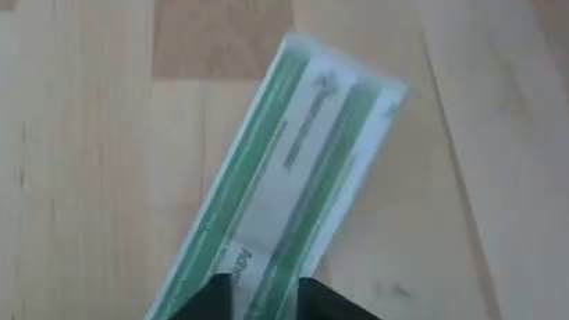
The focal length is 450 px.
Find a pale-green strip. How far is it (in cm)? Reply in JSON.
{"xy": [280, 187], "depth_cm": 9.0}
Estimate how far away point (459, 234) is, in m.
0.089
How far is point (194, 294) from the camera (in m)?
0.080
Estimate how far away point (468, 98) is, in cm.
10.2
